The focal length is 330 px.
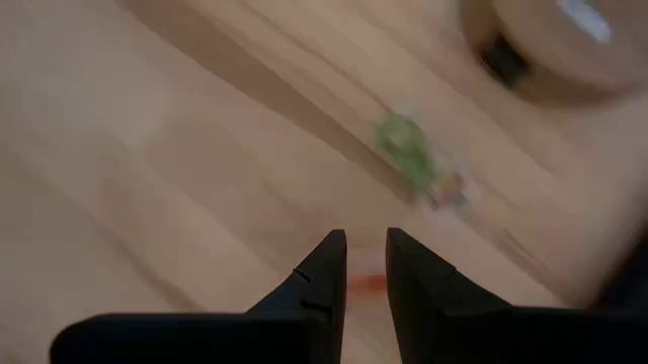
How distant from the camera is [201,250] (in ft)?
0.645

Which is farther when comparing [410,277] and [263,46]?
[263,46]

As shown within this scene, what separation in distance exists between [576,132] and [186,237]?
0.248 m

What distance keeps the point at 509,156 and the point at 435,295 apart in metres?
0.170

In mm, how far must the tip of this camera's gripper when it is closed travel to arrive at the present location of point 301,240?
93

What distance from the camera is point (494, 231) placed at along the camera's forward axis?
196mm

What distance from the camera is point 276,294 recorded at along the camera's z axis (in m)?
0.064

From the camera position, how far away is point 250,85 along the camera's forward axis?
0.207 metres

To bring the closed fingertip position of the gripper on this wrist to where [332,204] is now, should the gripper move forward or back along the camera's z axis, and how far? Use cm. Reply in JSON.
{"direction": "forward", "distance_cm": 9.0}

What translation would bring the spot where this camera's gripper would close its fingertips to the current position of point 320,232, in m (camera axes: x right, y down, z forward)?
(-0.014, 0.010, 0.088)

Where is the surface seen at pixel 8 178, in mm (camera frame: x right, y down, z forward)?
(-198, -3, 202)

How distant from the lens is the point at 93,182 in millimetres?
202

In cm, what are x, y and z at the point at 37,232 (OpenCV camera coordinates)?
(-17.7, 3.0, 19.9)

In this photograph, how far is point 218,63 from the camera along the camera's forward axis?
0.686 ft

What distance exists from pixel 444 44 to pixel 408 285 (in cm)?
18.2

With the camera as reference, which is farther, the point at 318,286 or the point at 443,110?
the point at 443,110

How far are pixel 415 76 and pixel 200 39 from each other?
140 millimetres

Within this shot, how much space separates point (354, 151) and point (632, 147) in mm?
171

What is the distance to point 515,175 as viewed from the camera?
19.9 centimetres

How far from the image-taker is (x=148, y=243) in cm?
19.7

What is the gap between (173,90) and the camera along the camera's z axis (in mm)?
207

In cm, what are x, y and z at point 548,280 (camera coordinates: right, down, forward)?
(13.2, 5.7, 19.3)

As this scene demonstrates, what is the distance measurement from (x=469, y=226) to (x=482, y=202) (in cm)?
1.7

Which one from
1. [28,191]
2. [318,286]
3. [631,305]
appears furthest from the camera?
[28,191]

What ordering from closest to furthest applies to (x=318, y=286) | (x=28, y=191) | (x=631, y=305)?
(x=318, y=286) → (x=631, y=305) → (x=28, y=191)

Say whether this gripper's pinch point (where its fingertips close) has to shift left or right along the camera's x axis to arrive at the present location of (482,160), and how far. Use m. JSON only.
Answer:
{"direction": "right", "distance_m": 0.085}

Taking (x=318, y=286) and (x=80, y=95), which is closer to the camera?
(x=318, y=286)
